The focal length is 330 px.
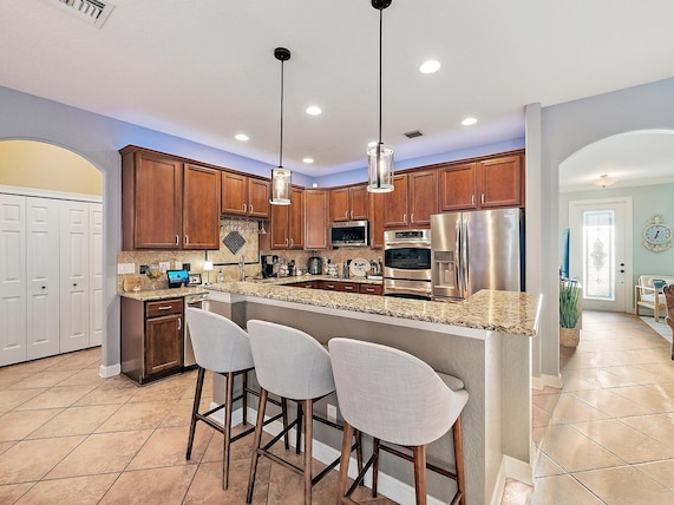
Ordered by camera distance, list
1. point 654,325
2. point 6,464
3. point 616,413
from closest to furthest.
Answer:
point 6,464 → point 616,413 → point 654,325

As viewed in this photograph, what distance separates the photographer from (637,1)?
1.84 m

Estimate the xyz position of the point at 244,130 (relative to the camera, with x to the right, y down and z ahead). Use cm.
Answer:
(-108, -144, 385)

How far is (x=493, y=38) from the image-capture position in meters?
2.17

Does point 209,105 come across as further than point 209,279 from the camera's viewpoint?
No

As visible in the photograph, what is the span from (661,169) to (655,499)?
5.86 metres

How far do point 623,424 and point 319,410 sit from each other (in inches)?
95.3

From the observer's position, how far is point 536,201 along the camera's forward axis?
10.3 feet

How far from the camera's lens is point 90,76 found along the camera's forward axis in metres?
2.68

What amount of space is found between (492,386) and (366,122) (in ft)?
9.57

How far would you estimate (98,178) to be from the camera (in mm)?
4577

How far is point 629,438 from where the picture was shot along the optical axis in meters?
2.34

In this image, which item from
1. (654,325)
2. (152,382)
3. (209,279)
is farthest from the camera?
(654,325)

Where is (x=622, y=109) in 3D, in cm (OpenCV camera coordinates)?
(253, -127, 284)

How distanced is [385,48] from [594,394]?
3544 millimetres

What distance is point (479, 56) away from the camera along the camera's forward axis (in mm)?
2363

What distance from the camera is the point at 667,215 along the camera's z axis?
6017 millimetres

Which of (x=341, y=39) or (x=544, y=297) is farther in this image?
(x=544, y=297)

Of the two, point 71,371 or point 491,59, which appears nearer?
point 491,59

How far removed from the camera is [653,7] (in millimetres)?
1882

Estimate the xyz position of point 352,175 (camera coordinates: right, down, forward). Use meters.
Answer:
(0.27, -1.35, 5.66)

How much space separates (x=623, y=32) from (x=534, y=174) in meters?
1.26

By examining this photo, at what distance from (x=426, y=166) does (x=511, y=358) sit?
3041mm
